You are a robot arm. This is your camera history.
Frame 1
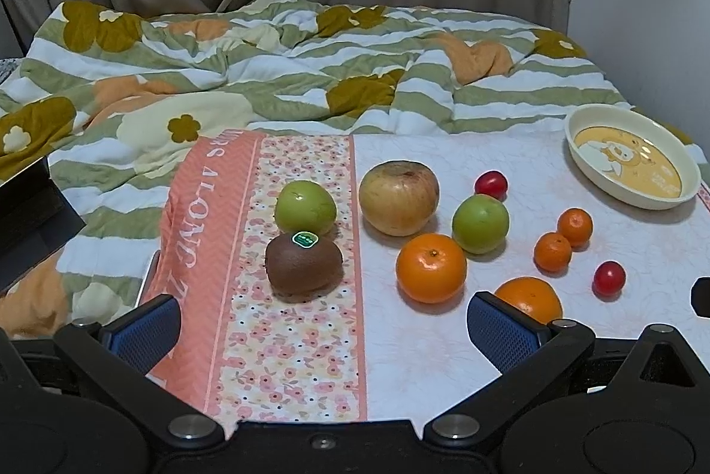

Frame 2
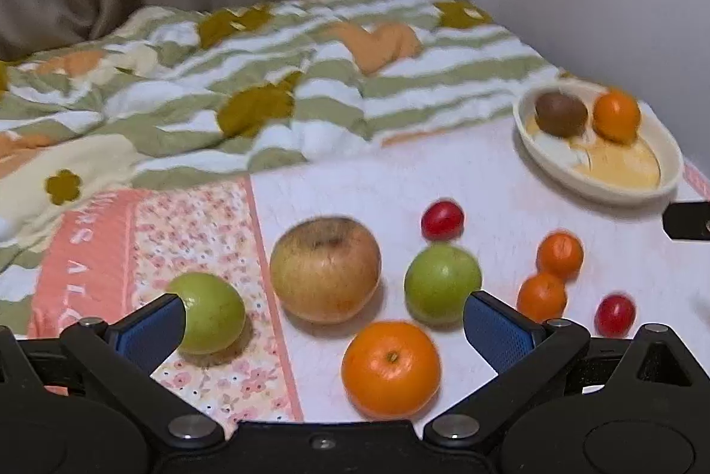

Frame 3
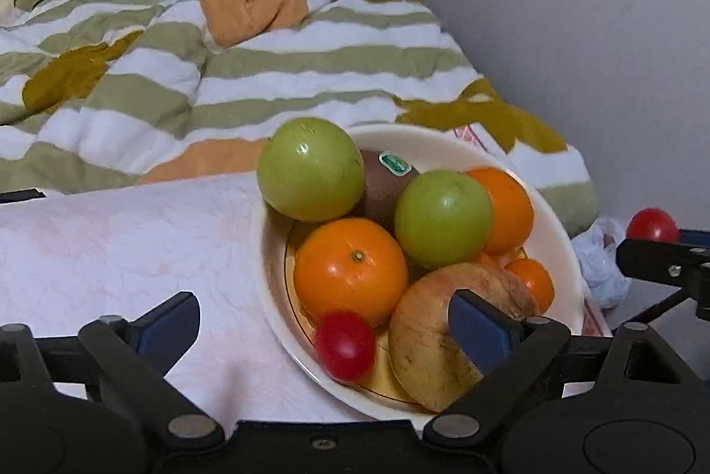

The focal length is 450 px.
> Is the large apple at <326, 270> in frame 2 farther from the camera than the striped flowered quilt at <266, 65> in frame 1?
nope
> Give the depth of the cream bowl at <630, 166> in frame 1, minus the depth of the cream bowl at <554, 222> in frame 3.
20.3 centimeters
